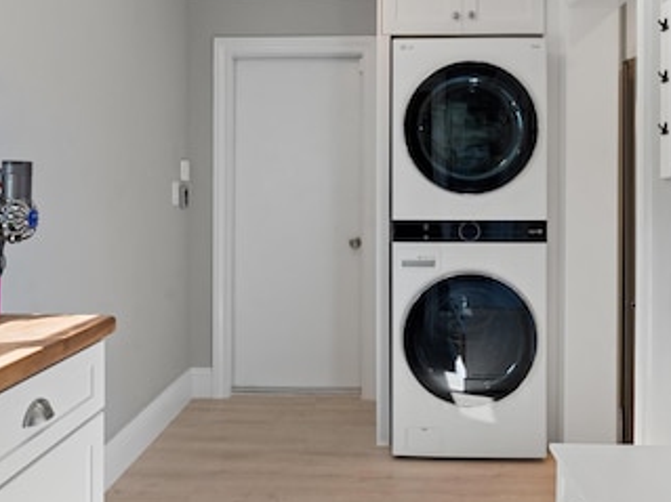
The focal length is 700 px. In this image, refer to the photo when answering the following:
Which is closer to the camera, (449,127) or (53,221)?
(53,221)

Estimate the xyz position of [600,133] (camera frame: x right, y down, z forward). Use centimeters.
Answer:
(120, -54, 311)

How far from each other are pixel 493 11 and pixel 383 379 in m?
1.78

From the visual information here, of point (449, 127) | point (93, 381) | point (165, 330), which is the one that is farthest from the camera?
point (165, 330)

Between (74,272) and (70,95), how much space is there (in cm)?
63

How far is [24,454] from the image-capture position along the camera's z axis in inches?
49.4

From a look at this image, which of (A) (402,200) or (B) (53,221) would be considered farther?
(A) (402,200)

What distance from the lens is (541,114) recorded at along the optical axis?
3035 millimetres

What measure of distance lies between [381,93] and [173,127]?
1.22 meters

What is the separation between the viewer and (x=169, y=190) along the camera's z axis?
3712 mm

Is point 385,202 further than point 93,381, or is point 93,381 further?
point 385,202

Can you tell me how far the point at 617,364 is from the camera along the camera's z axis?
3.18 metres

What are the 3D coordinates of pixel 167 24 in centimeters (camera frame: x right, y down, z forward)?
(-87, -118, 362)

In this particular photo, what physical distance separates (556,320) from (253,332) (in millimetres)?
1815

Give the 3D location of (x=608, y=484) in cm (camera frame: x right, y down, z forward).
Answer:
(64, 55, 167)

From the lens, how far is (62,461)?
1.40 m

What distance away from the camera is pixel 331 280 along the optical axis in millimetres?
4170

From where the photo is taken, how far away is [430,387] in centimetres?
320

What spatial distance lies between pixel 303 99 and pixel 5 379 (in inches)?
125

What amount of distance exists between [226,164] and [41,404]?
289cm

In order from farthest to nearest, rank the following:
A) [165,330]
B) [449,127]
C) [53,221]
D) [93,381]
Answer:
[165,330], [449,127], [53,221], [93,381]

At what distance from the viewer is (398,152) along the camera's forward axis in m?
3.13

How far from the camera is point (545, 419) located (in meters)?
3.20
